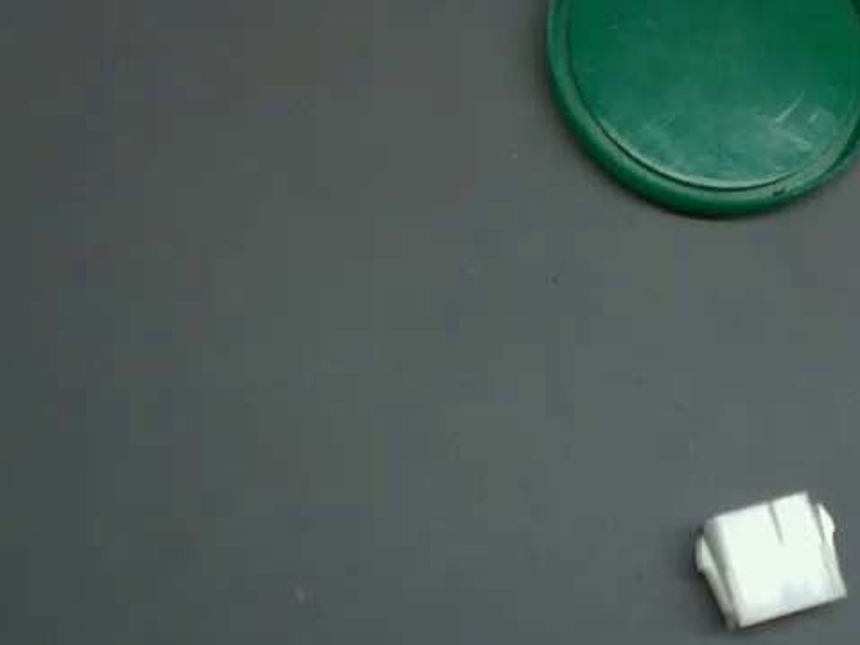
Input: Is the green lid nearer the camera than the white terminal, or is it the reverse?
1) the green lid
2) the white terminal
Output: 2)
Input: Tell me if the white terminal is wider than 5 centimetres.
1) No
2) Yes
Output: 1)
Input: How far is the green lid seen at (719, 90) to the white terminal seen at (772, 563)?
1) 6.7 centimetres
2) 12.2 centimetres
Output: 2)
